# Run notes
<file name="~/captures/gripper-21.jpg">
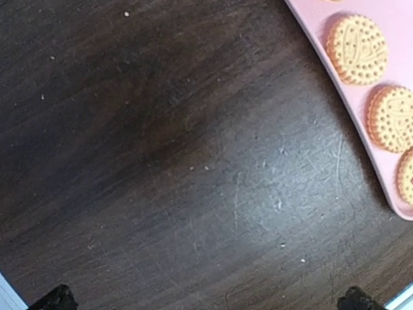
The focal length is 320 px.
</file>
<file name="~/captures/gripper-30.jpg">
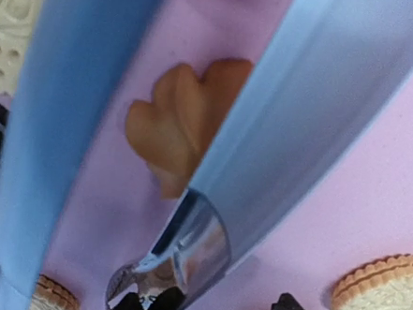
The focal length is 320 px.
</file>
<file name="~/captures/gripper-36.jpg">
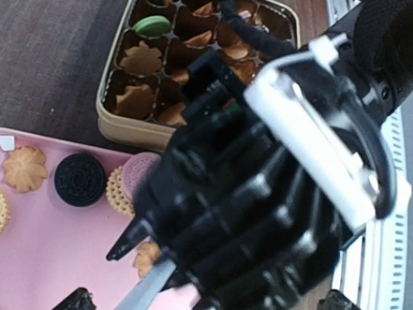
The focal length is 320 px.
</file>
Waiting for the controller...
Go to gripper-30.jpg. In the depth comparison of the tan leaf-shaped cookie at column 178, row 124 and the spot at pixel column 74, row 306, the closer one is the tan leaf-shaped cookie at column 178, row 124.
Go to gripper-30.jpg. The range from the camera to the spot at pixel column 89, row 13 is 4.9 cm.
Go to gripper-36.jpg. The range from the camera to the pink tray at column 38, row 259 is 23.4 cm.
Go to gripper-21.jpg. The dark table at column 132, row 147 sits 19.2 cm from the camera.
